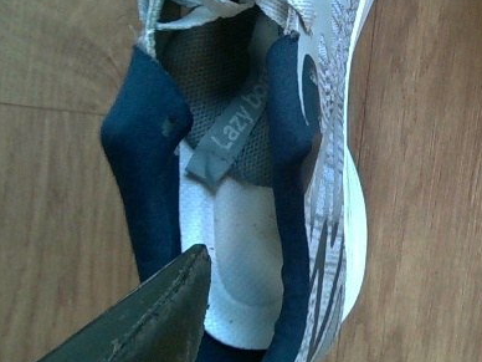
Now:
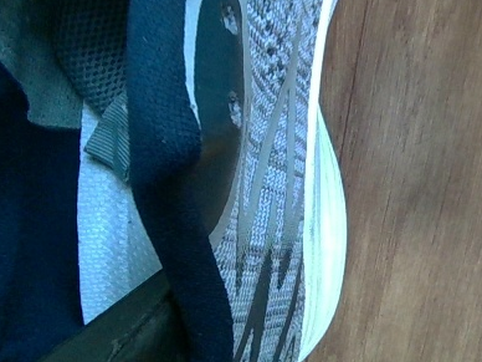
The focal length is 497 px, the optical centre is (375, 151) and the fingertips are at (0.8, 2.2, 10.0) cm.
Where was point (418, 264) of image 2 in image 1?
[420, 246]
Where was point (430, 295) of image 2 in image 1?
[432, 269]
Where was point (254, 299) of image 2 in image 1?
[318, 248]
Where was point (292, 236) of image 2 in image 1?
[338, 213]
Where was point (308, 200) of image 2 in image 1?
[345, 192]
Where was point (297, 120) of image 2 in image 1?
[338, 136]
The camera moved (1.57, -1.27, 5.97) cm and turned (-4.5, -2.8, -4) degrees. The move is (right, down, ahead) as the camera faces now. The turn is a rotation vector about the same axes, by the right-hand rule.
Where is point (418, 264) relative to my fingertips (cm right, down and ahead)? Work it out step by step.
In image 1: (420, 246)
Lens distortion: small
With the camera's turn undone = (420, 246) rotated by (4.5, 2.8, 4) degrees = (439, 210)
Shift in y = 210 − 264 = -54 px
Pixels from centre = 210 − 151 = 59 px
Depth = (focal length × move down − pixels from centre × move ahead) ÷ shift = (497 × (-1.27) − 59 × 5.97) ÷ (-54) = (-631.19 − 352.23) ÷ (-54) = -983.42 ÷ (-54) = 18.2 cm
Right of the camera = (x − centre x) × depth ÷ focal length = (418 − 375) × 18.2 ÷ 497 = 1.6 cm
Down from the camera = (y − centre y) × depth ÷ focal length = (264 − 151) × 18.2 ÷ 497 = 4.1 cm
Offset = (right, down, depth) − fingertips = (1.6, 4.1, 18.2) − (0.8, 2.2, 10.0) = (0.8, 1.9, 8.2) cm
Between the fingers? no
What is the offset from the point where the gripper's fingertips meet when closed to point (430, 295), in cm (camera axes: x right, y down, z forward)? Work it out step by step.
In image 1: (432, 269)
Lens distortion: small
With the camera's turn undone = (432, 269) rotated by (4.5, 2.8, 4) degrees = (449, 234)
Shift in y = 234 − 295 = -61 px
Pixels from centre = 234 − 151 = 83 px
Depth = (focal length × move down − pixels from centre × move ahead) ÷ shift = (497 × (-1.27) − 83 × 5.97) ÷ (-61) = (-631.19 − 495.51) ÷ (-61) = -1126.7 ÷ (-61) = 18.5 cm
Right of the camera = (x − centre x) × depth ÷ focal length = (430 − 375) × 18.5 ÷ 497 = 2.0 cm
Down from the camera = (y − centre y) × depth ÷ focal length = (295 − 151) × 18.5 ÷ 497 = 5.4 cm
Offset = (right, down, depth) − fingertips = (2.0, 5.4, 18.5) − (0.8, 2.2, 10.0) = (1.2, 3.2, 8.5) cm
Between the fingers? no
